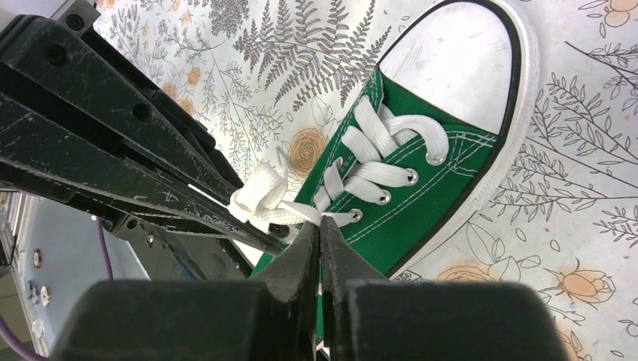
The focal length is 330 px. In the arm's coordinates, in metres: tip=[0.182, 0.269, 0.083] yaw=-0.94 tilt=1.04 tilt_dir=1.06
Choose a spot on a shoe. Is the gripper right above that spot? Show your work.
Shoe: pixel (411, 169)
Spot straight below the gripper: (355, 218)
Offset right in the image ≈ 0.030 m
Offset up in the image ≈ 0.025 m
Image right, in the arm's axes = (cos(yaw), sin(yaw)) = (cos(-0.94), sin(-0.94)) = (0.590, -0.808)
Image up, in the arm's axes = (-sin(yaw), cos(yaw)) = (0.808, 0.590)
Move = offset right * image right + offset up * image up = 0.030 * (0.590, -0.808) + 0.025 * (0.808, 0.590) = (0.038, -0.009) m
Target = tip + move = (0.182, 0.269) + (0.038, -0.009) = (0.220, 0.260) m
Length of the move = sqrt(0.038^2 + (-0.009)^2) = 0.039 m
Lined up (within 0.02 m)? 0.039 >= 0.02, so no
